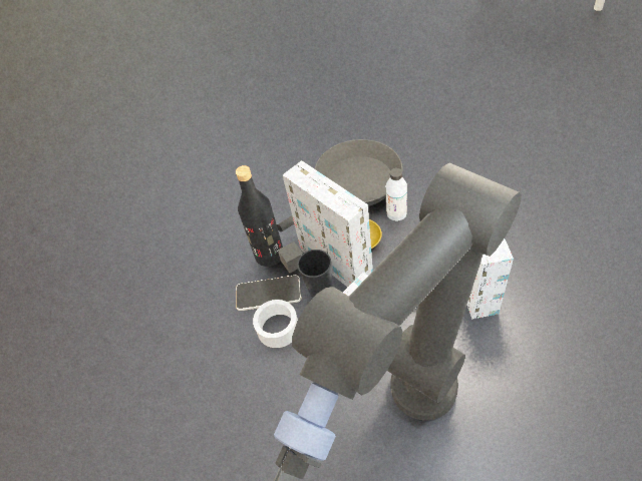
Q1. Checking: how far is the box at [330, 221] from the spot at pixel [121, 34], in m?
A1. 1.46 m

Q2. I'm trying to figure out how much farther back the pan at [357, 170] is than the cup at [315, 267]. Any idea, in m?
A2. 0.25 m

Q3. what is distance of the spot at pixel [121, 34] to the camera
I need it in m.
A3. 2.16 m

Q4. Looking at this photo, what's the depth of the spot at pixel [268, 339], in m?
A4. 1.24 m

Q5. Which is further into the scene, the box at [330, 221] or the block at [290, 256]?
A5. The block

Q6. distance camera the spot at pixel [410, 400]
I need it in m.
A6. 1.12 m

Q7. Where along the depth axis is the spot at pixel [268, 437], counting from the camera, in m?
A7. 1.14 m

